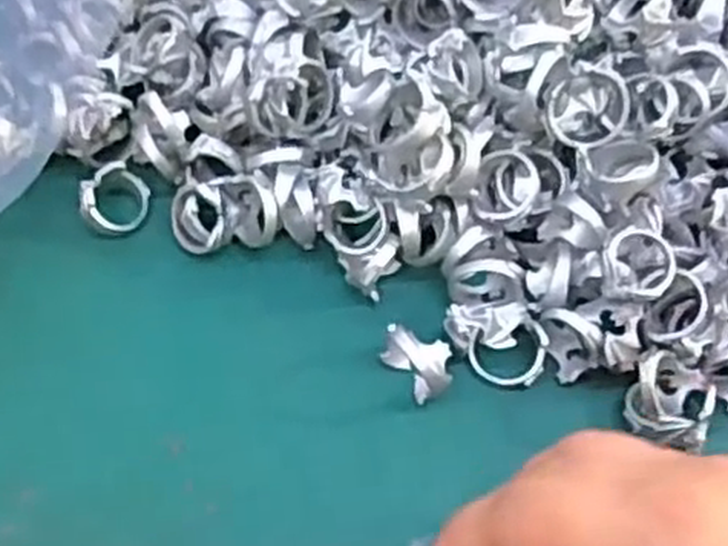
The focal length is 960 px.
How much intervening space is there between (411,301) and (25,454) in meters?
0.136

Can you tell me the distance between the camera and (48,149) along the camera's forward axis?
1.143 feet

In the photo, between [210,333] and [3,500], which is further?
[210,333]

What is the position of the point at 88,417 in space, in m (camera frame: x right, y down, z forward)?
(-0.088, 0.046, 0.301)

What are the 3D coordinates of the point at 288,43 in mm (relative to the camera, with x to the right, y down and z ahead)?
(-27, -80, 340)

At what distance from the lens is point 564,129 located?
32.5 cm

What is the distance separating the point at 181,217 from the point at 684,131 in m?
0.172

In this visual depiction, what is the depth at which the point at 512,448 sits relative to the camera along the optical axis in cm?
30.5

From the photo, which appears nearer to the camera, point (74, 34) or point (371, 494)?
point (371, 494)

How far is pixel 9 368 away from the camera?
0.308m

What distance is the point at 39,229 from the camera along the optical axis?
1.099 feet

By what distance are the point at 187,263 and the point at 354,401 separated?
0.253 ft

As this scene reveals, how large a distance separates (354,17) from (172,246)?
0.103m

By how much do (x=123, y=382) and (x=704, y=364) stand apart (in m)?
0.187

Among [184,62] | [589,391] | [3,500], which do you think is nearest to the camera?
[3,500]

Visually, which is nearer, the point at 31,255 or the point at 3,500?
the point at 3,500

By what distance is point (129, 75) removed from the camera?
357mm

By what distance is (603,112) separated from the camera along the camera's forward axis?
327 millimetres

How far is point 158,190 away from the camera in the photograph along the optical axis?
0.344m

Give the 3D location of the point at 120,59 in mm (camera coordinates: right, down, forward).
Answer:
(-90, -79, 356)

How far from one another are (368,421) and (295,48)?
132mm

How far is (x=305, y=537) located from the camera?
0.285 m

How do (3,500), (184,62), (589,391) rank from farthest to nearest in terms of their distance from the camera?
(184,62), (589,391), (3,500)
